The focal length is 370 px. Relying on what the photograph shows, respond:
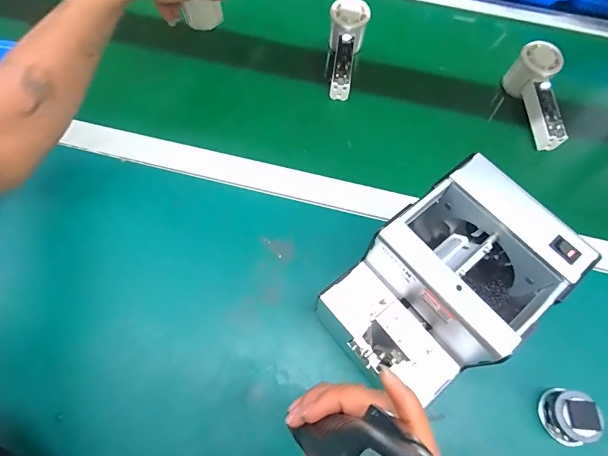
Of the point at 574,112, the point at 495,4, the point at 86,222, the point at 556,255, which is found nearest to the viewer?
the point at 556,255

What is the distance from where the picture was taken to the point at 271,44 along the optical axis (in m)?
0.602

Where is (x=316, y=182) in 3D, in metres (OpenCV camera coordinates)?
(0.016, -0.059, 0.470)

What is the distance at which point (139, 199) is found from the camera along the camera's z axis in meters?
0.462

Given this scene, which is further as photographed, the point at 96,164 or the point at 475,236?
the point at 96,164

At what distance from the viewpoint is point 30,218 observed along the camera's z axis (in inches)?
17.25

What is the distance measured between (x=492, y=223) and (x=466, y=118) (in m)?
0.257

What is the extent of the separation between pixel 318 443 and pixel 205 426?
0.160 meters

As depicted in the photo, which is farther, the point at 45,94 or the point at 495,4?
the point at 495,4

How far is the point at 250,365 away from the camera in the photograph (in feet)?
1.227

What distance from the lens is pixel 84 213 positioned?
17.70 inches

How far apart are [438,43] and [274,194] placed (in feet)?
1.805

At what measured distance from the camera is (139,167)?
1.548 ft

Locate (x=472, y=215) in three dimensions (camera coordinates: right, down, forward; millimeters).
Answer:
(147, -11, 319)

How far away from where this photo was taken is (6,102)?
349mm

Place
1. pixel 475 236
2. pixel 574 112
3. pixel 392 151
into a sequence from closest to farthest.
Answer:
1. pixel 475 236
2. pixel 392 151
3. pixel 574 112

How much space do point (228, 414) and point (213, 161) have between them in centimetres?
29.4

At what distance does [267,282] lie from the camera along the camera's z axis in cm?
41.8

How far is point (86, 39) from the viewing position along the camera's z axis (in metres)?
0.372

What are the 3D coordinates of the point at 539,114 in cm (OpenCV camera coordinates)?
(32.8, -15.9, 51.1)

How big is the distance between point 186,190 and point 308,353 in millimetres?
254

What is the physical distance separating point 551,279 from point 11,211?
0.563 meters
